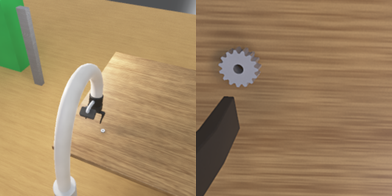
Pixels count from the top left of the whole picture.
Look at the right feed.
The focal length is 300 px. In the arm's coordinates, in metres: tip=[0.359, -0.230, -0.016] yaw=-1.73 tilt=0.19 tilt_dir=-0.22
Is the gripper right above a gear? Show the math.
Gear: at (237, 72)
Going straight down, the gripper lands at: (332, 64)
Offset right in the picture ≈ -0.054 m
Offset up in the picture ≈ -0.005 m
Picture right, in the arm's axes = (cos(yaw), sin(yaw)) = (cos(-1.73), sin(-1.73)) = (-0.159, -0.987)
Picture up, in the arm's axes = (-sin(yaw), cos(yaw)) = (0.987, -0.159)
Move = offset right × picture right + offset up × picture up = -0.054 × (-0.159, -0.987) + (-0.005) × (0.987, -0.159) = (0.004, 0.054) m
Target = tip + move = (0.359, -0.230) + (0.004, 0.054) = (0.363, -0.176) m
Length of the move = √(0.004² + 0.054²) = 0.054 m
Lined up (within 0.02 m)? 0.054 ≥ 0.02, so no
